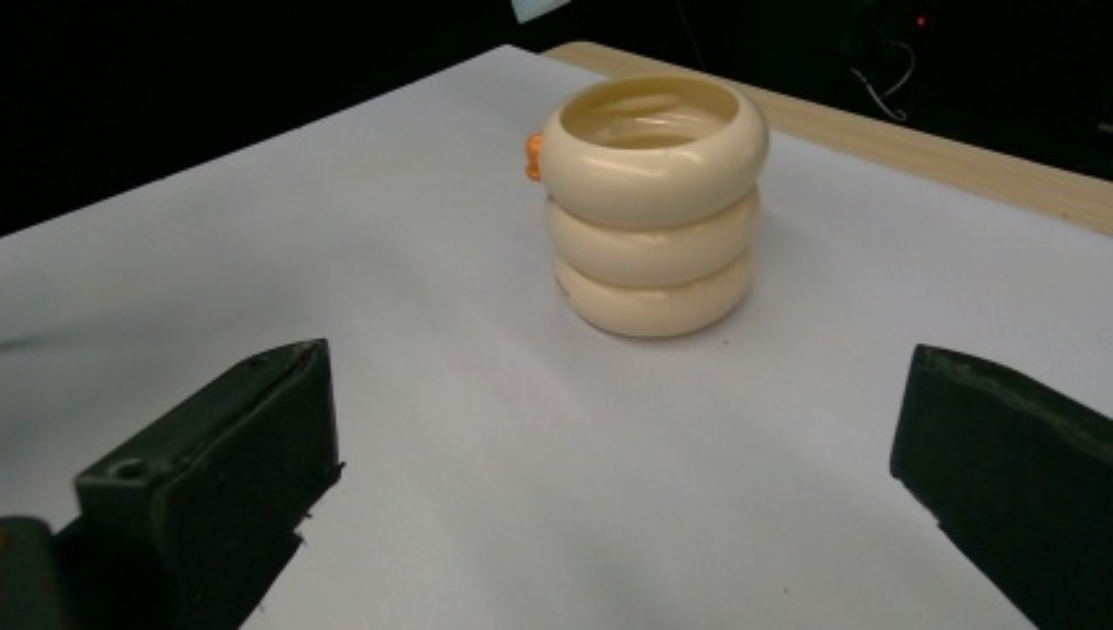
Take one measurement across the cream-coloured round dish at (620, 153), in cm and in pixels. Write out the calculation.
Actual size ≈ 9.4 cm
Edges: (542, 150), (767, 150)
Size in the image = 767 - 542 = 225 px
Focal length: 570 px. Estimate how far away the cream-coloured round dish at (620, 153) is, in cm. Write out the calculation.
Distance = focal length · actual size / size in the image = 570 · 9.4 / 225 = 23.8 cm
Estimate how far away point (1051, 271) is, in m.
0.281
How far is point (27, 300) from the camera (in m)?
0.383
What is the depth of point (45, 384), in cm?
31.9
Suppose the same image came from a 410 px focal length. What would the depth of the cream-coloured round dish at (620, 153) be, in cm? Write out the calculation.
Distance = focal length · actual size / size in the image = 410 · 9.4 / 225 = 17.1 cm
